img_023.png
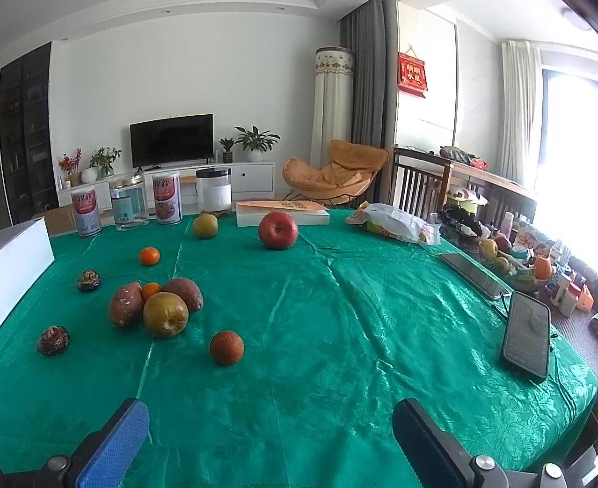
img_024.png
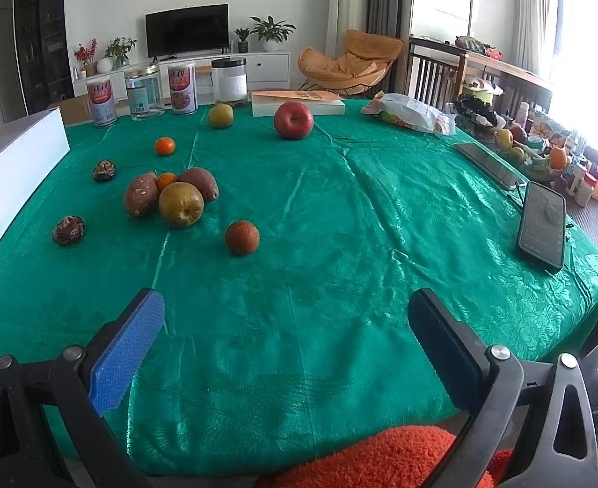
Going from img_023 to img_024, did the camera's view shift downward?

yes

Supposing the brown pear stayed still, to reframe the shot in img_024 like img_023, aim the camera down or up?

up

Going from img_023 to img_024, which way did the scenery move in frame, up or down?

up

